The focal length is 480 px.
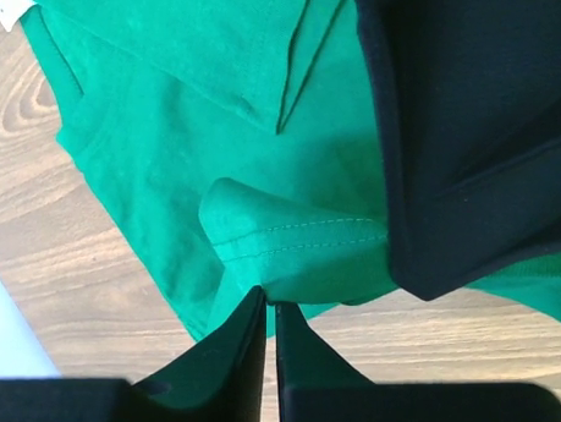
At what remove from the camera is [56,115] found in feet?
0.976

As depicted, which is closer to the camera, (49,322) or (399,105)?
(399,105)

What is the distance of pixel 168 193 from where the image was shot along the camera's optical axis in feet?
0.856

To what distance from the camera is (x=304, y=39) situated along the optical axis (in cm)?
19.3

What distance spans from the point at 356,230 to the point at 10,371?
0.427m

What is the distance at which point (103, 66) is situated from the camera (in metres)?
0.254

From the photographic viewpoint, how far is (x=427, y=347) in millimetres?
227

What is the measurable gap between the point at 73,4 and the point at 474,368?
262 millimetres

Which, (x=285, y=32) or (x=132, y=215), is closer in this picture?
(x=285, y=32)

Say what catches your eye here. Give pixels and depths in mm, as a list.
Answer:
- hem [298,239]: 139 mm

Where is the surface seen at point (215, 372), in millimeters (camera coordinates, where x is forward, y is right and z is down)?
(82, -11, 28)

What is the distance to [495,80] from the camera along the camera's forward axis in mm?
74

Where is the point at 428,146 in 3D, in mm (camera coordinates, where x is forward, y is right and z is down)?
(86, 27, -12)

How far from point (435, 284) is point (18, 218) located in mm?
354

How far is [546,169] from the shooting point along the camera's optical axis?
8.1cm

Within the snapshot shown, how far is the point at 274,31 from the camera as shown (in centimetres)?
19.7
